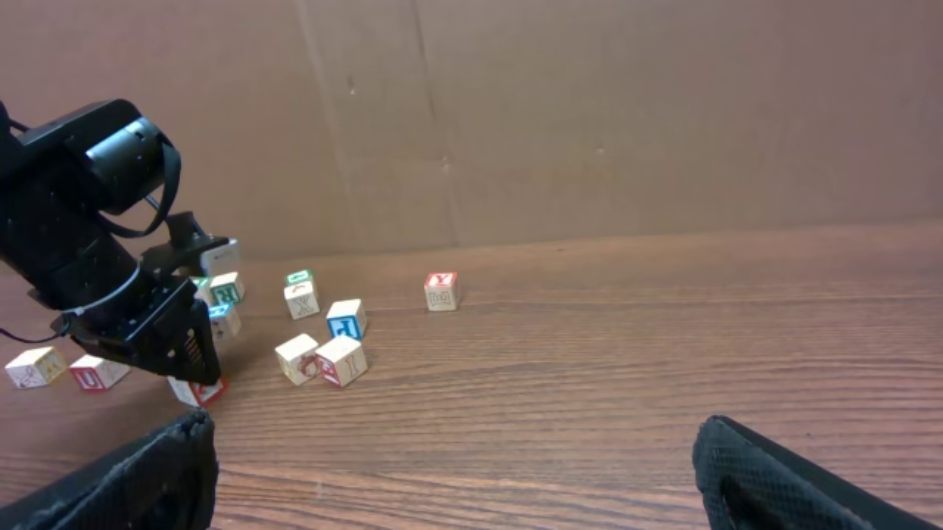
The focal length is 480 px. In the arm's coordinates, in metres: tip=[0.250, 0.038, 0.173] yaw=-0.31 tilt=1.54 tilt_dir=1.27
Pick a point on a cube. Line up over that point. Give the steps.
Cube: at (199, 389)
Spot straight below the gripper: below the picture
Error right in the picture ~ -0.271 m
Error up in the picture ~ 0.258 m
Picture right, in the arm's axes = (cos(yaw), sin(yaw)) = (cos(-0.31), sin(-0.31)) = (0.952, -0.305)
Picture up, in the arm's axes = (-sin(yaw), cos(yaw)) = (0.305, 0.952)
Move = error right * picture right + error up * picture up = -0.271 * (0.952, -0.305) + 0.258 * (0.305, 0.952) = (-0.179, 0.328) m
Target = tip + move = (0.250, 0.038) + (-0.179, 0.328) = (0.071, 0.366) m
Length of the move = sqrt((-0.179)**2 + 0.328**2) = 0.374 m
Lined up already (within 0.02 m)? 0.374 >= 0.02, so no
